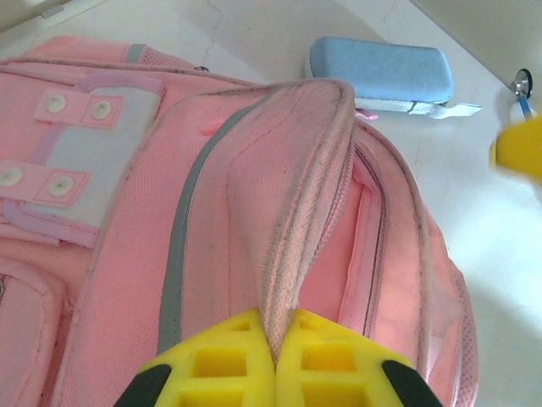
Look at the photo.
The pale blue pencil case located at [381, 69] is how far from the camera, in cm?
36.3 cm

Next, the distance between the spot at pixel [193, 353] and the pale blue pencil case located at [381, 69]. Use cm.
36.9 cm

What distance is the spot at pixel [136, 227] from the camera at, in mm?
187 mm

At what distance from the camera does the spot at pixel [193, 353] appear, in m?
0.068 m

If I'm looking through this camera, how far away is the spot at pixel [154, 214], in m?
0.191 m

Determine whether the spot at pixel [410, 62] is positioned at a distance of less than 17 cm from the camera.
no

